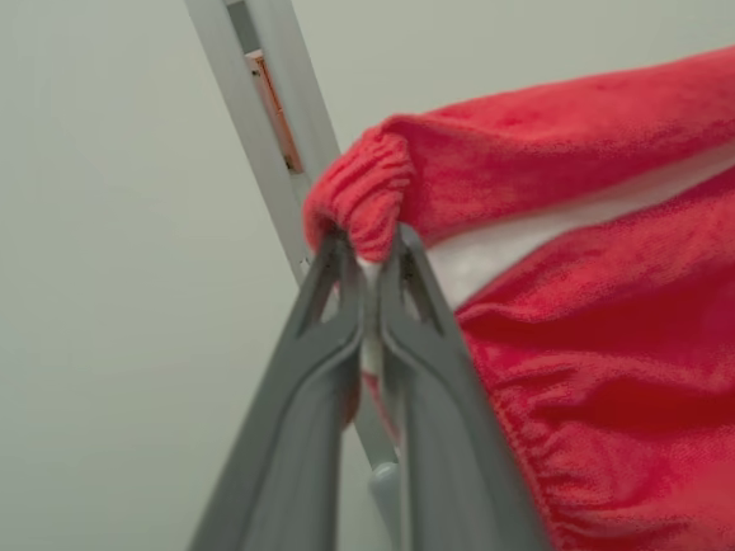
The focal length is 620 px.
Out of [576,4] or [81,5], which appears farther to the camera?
[576,4]

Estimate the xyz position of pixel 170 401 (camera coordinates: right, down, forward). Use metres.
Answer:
(-0.181, 0.115, 0.579)

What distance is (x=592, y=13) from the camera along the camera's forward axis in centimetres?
64.0

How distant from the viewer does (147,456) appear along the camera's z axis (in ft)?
1.922

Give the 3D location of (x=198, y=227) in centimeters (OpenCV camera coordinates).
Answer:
(-14.8, -4.3, 53.9)

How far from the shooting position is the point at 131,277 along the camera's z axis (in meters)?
0.529

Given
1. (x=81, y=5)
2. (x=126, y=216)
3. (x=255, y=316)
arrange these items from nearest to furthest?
(x=81, y=5)
(x=126, y=216)
(x=255, y=316)

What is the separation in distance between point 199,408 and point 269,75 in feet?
1.036

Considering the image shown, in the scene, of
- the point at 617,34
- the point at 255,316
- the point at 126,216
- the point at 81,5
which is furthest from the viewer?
the point at 617,34

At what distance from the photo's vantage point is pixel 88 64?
463 mm

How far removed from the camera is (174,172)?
1.692 feet

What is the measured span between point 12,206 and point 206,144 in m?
0.160

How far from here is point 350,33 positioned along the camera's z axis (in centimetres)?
53.9

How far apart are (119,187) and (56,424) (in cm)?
21.5

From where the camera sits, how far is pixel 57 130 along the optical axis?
46.8 cm

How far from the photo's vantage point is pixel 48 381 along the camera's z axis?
52.6cm

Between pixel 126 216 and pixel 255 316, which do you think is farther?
pixel 255 316

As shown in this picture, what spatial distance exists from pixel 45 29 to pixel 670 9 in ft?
2.138

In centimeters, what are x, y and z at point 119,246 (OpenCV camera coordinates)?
(-20.9, -2.5, 51.6)

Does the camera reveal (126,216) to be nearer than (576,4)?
Yes

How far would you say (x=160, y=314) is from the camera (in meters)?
0.549

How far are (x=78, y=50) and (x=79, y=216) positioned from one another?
0.436ft

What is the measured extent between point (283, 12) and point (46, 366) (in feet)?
1.192
